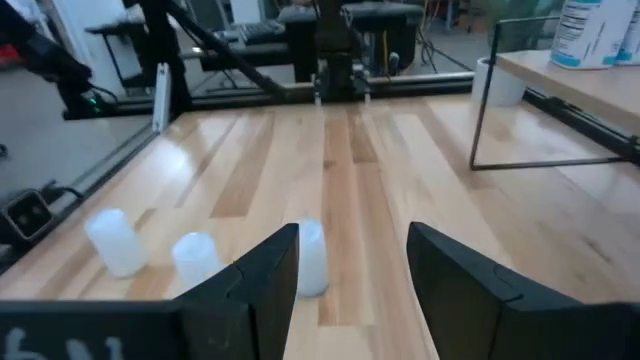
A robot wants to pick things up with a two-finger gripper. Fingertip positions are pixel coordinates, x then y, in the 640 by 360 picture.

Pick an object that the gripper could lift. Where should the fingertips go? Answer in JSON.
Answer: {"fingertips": [[86, 260], [147, 232]]}

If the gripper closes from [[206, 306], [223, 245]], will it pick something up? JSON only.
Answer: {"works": true}

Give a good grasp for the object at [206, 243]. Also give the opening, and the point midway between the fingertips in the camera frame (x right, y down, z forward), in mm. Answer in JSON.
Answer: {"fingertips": [[169, 288], [233, 261]], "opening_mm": 52, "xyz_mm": [-98, 73, 265]}

